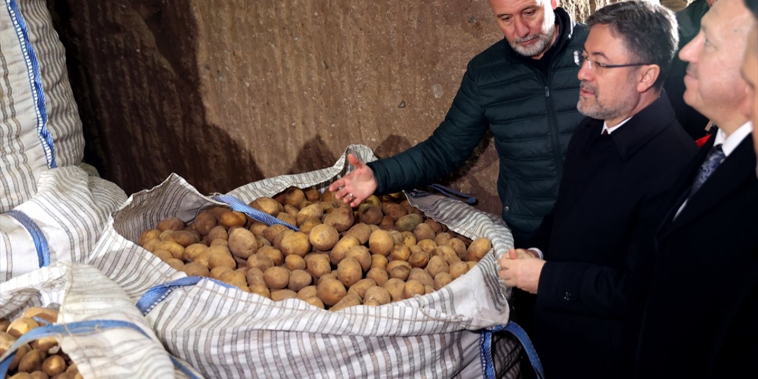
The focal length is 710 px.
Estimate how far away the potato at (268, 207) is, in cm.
244.5
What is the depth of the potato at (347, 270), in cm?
209.2
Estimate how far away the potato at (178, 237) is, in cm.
224.6
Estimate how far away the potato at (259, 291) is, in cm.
197.7
